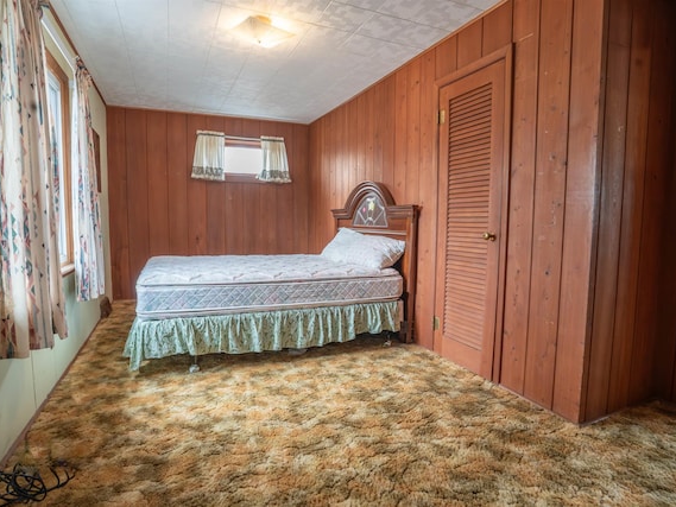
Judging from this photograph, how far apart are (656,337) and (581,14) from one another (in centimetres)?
188

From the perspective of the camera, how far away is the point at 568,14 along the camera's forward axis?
2.07 m

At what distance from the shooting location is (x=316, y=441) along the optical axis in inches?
72.0

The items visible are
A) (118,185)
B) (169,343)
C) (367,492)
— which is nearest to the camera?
(367,492)

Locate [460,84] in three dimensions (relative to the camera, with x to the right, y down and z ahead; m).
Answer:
(0.88, -1.22, 2.81)

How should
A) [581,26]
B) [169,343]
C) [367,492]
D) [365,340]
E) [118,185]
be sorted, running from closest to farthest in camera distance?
[367,492], [581,26], [169,343], [365,340], [118,185]

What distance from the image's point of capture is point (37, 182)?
1758 mm

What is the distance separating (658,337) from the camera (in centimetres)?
237

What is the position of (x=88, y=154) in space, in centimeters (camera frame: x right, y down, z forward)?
(-205, -81, 309)

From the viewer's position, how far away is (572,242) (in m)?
2.07

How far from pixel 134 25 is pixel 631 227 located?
3.48 meters

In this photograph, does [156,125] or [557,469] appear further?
[156,125]

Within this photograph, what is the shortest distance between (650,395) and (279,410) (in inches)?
87.7

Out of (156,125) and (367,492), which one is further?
(156,125)

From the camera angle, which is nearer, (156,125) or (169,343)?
(169,343)

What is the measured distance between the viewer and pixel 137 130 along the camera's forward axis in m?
4.92

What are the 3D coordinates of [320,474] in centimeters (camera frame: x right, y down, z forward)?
(-7, 91, 158)

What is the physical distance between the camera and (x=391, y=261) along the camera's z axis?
338 centimetres

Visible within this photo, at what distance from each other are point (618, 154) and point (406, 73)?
6.46ft

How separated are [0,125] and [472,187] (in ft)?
8.58

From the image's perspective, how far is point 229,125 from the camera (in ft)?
17.5

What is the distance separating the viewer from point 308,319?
2968 mm

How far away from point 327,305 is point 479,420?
1379mm
